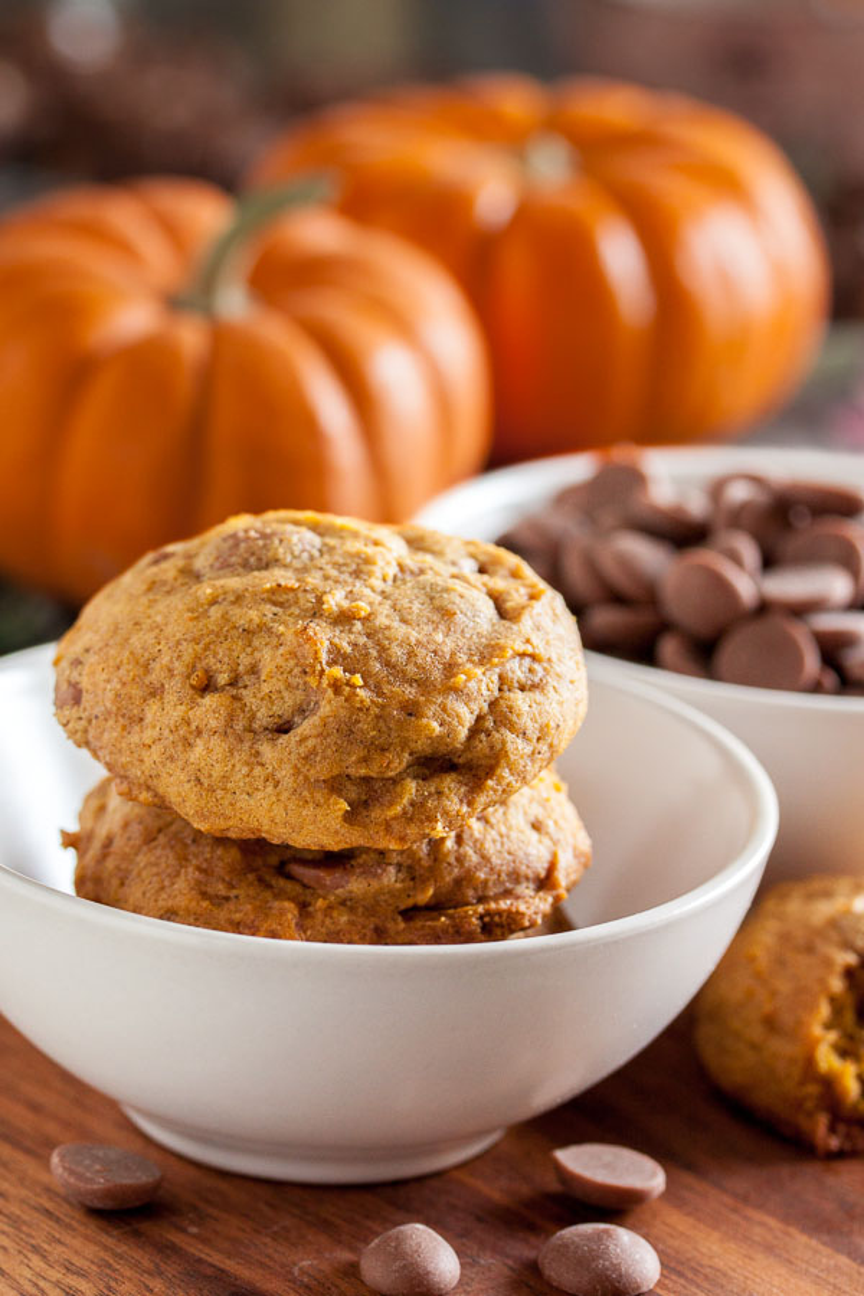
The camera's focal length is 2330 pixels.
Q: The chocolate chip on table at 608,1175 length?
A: 0.013 m.
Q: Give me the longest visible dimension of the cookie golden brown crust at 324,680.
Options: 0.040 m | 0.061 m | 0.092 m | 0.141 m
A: 0.061 m
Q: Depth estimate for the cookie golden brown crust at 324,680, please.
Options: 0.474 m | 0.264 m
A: 0.264 m
